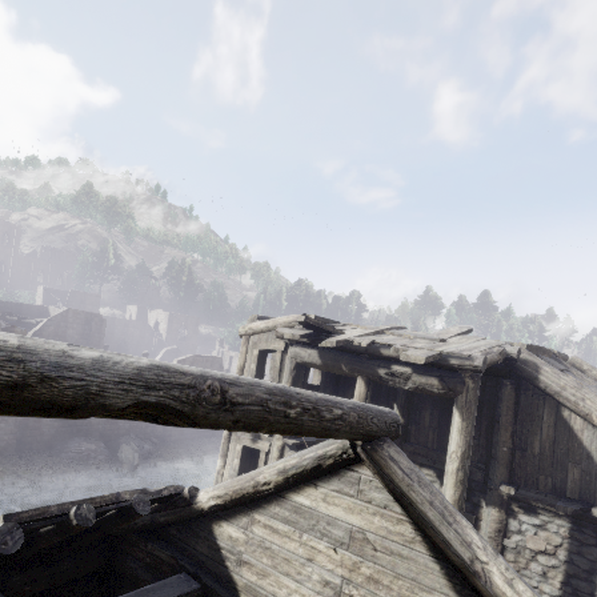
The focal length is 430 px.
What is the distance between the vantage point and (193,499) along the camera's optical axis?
5.91 metres

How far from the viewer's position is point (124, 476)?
23969mm

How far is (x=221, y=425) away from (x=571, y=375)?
10.4 metres

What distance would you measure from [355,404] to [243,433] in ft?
27.5

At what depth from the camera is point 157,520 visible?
615 centimetres

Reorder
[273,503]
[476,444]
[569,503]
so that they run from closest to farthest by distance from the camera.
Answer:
[273,503]
[569,503]
[476,444]

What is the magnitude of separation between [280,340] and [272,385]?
8.34 m

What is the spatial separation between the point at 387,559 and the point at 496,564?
43.6 inches

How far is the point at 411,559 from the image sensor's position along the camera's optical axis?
14.2 ft

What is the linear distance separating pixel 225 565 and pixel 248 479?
132cm

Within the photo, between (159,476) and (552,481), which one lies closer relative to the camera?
(552,481)

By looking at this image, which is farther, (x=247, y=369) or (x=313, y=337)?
(x=247, y=369)

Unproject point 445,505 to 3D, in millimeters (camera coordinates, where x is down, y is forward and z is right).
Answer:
(2181, 4319, 1523)

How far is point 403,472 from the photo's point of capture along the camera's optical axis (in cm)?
456

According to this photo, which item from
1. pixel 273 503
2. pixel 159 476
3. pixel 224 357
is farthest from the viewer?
pixel 224 357

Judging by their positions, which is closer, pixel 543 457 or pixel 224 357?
pixel 543 457

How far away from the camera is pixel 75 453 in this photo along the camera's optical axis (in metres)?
24.3

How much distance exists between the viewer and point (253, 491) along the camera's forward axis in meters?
5.43

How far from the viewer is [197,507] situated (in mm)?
5811

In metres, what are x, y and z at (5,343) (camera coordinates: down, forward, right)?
(0.24, 2.06, -1.49)

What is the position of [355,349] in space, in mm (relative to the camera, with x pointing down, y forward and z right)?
(1261, 9822, 1276)

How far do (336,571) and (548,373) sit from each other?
272 inches

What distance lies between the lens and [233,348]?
246ft
